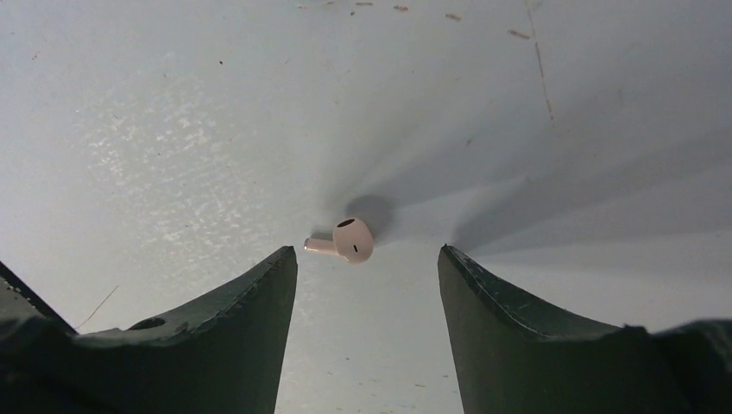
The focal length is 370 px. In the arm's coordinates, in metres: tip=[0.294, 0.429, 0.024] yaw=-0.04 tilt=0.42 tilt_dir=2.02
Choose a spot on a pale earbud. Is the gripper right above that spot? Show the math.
Pale earbud: at (351, 245)
Spot straight below the gripper: (368, 250)
Gap right in the picture ~ -0.006 m
Gap up in the picture ~ 0.003 m
Picture right, in the arm's axes = (cos(yaw), sin(yaw)) = (cos(-0.04), sin(-0.04)) = (0.999, -0.040)
Picture up, in the arm's axes = (-sin(yaw), cos(yaw)) = (0.040, 0.999)
Move = gap right * picture right + gap up * picture up = -0.006 * (0.999, -0.040) + 0.003 * (0.040, 0.999) = (-0.006, 0.003) m
New position = tip + move = (0.294, 0.429) + (-0.006, 0.003) = (0.288, 0.432) m
Distance to move = sqrt((-0.006)**2 + 0.003**2) = 0.007 m
Lined up (within 0.02 m)? 0.007 < 0.02, so yes
